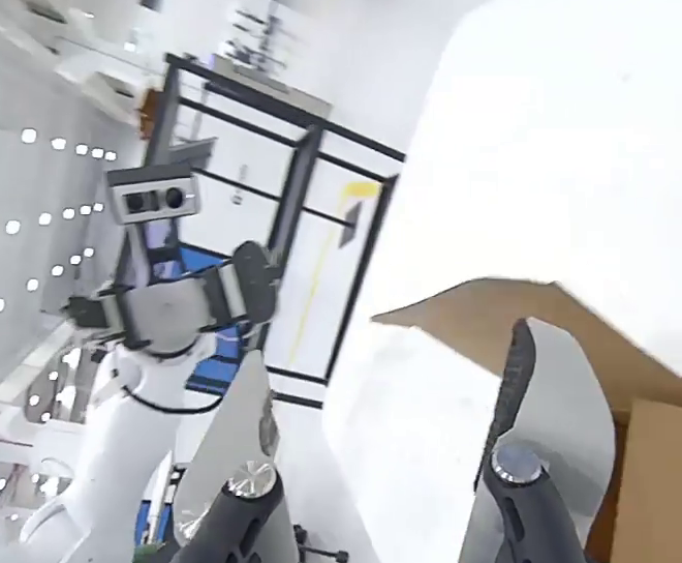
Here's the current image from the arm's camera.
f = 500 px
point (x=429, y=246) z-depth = 56.7 centimetres.
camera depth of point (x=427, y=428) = 45.8 centimetres.
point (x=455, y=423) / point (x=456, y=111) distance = 36.8 centimetres.
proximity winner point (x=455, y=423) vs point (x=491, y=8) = Point (x=455, y=423).
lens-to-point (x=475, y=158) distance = 51.5 centimetres.
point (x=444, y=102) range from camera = 62.8 centimetres.
